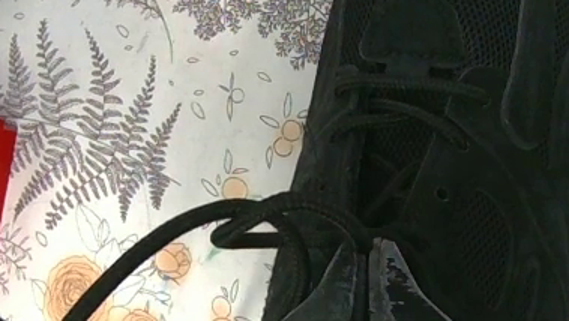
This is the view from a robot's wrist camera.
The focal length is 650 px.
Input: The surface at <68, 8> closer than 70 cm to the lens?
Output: Yes.
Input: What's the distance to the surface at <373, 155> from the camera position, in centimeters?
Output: 17.9
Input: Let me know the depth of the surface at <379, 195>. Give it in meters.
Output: 0.173
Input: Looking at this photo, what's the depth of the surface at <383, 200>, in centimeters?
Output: 17.1
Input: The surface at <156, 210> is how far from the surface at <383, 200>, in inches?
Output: 6.3
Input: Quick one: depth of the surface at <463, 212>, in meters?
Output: 0.163
